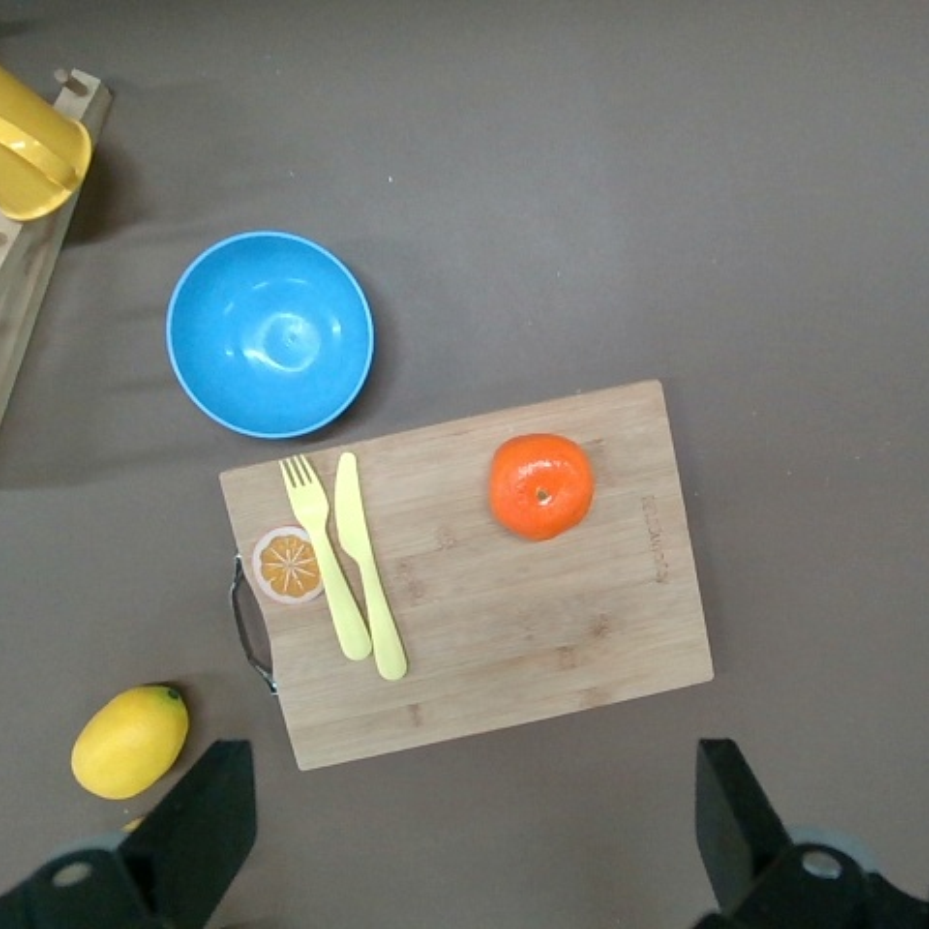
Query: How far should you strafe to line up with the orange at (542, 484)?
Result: right 2cm
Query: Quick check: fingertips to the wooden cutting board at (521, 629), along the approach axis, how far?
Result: 40cm
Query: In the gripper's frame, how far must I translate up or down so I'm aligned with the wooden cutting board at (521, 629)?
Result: down 9cm
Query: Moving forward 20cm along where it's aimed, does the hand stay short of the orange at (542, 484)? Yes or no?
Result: yes
